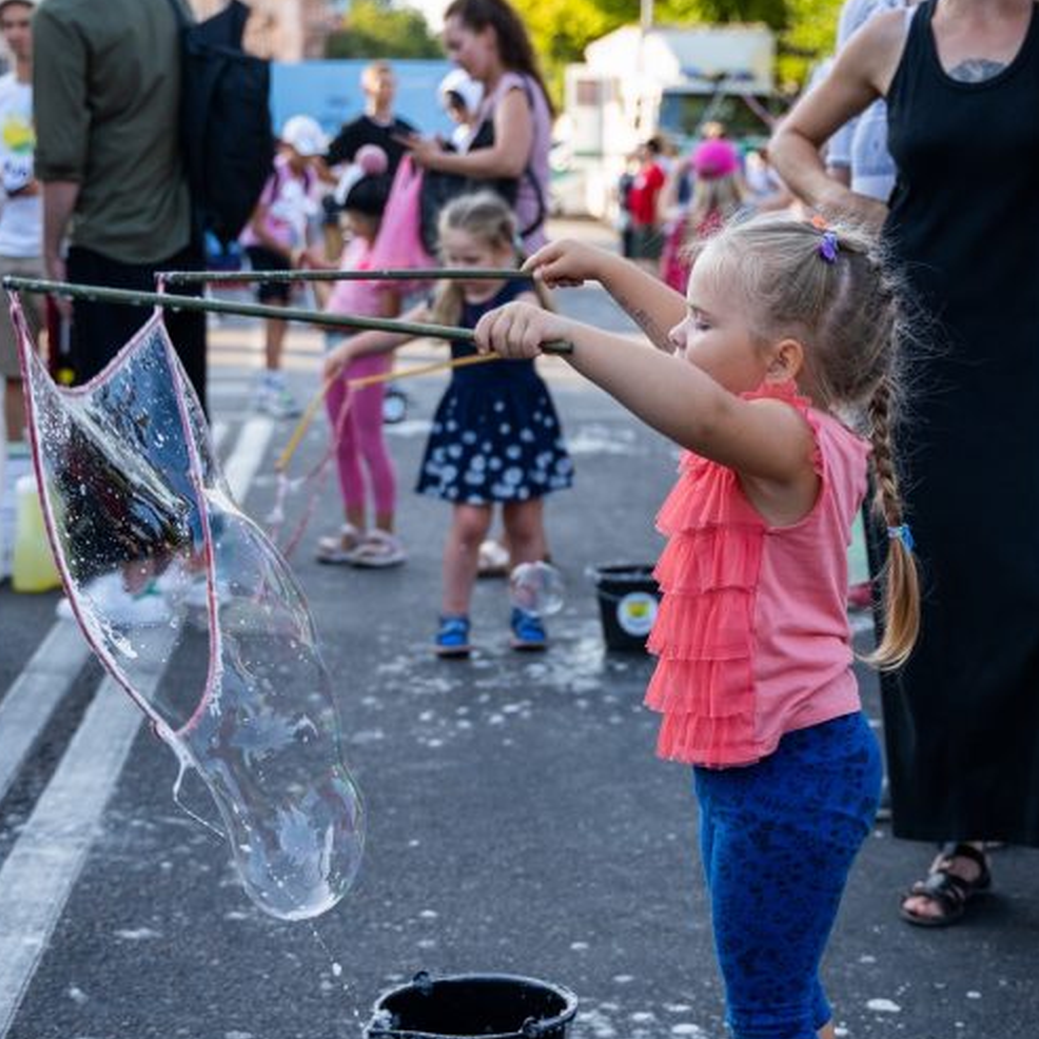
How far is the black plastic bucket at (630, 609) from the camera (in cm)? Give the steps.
Edge pixels: (626, 563), (626, 655)
Physical size ≈ 28.8 cm
Size in pixels = 655 - 563 = 92 px
Focal length ≈ 2240 px
Distance from the camera = focal length * physical size / size in pixels = 2240 * 28.8 / 92 = 701.2 cm
